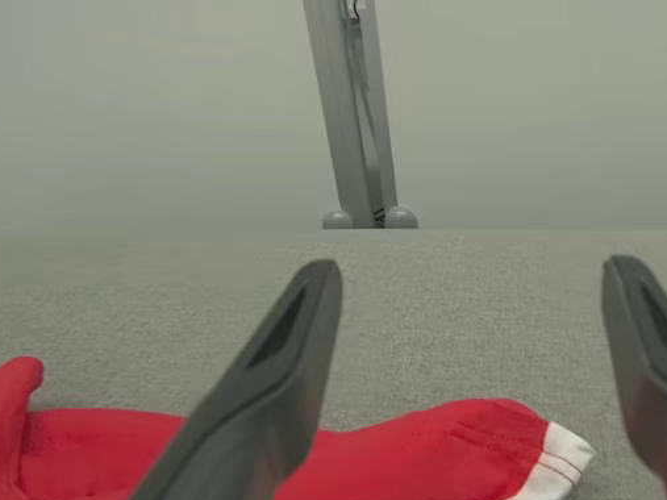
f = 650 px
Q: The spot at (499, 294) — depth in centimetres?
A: 37.5 cm.
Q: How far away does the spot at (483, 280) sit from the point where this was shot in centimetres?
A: 39.3 cm.
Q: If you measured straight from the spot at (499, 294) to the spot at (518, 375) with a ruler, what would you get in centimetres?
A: 7.8 cm.
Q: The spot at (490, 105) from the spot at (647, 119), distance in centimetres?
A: 16.9 cm.
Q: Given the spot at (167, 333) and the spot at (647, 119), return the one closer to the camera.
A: The spot at (167, 333).
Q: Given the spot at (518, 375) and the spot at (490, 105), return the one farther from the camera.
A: The spot at (490, 105).
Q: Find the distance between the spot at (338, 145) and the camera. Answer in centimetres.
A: 76.6 cm.
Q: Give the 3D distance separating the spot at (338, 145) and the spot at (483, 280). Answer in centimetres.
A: 40.8 cm.
